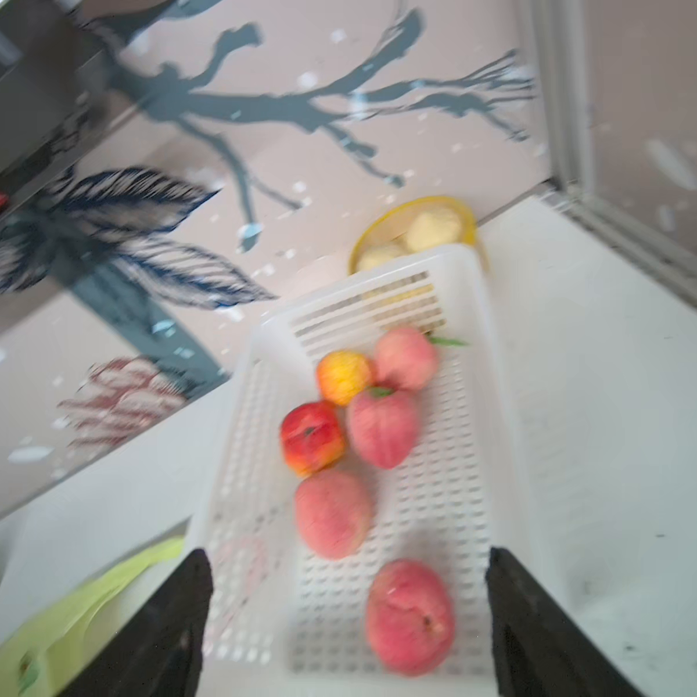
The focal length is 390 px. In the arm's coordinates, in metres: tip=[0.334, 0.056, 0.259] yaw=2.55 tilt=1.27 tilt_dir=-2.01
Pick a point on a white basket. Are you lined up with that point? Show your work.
White basket: pixel (283, 637)
Spot straight below the gripper: (513, 683)
Gap right in the picture ≈ -0.179 m
Gap up in the picture ≈ 0.034 m
Picture right, in the arm's axes = (cos(yaw), sin(yaw)) = (cos(2.55), sin(2.55)) = (-0.830, 0.558)
Picture up, in the arm's axes = (-sin(yaw), cos(yaw)) = (-0.558, -0.830)
Move = gap right × picture right + gap up × picture up = -0.179 × (-0.830, 0.558) + 0.034 × (-0.558, -0.830) = (0.130, -0.128) m
Target = tip + move = (0.334, 0.056) + (0.130, -0.128) = (0.464, -0.072) m
Distance to move = √(0.130² + (-0.128)²) = 0.182 m
Lined up (within 0.02 m)? 0.182 ≥ 0.02, so no
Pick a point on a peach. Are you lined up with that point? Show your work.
Peach: pixel (410, 615)
Spot straight below the gripper: (513, 683)
Gap right in the picture ≈ -0.048 m
Gap up in the picture ≈ 0.030 m
Picture right, in the arm's axes = (cos(yaw), sin(yaw)) = (cos(2.55), sin(2.55)) = (-0.830, 0.558)
Picture up, in the arm's axes = (-sin(yaw), cos(yaw)) = (-0.558, -0.830)
Move = gap right × picture right + gap up × picture up = -0.048 × (-0.830, 0.558) + 0.030 × (-0.558, -0.830) = (0.023, -0.052) m
Target = tip + move = (0.334, 0.056) + (0.023, -0.052) = (0.357, 0.004) m
Distance to move = √(0.023² + (-0.052)²) = 0.057 m
Lined up (within 0.02 m)? 0.057 ≥ 0.02, so no
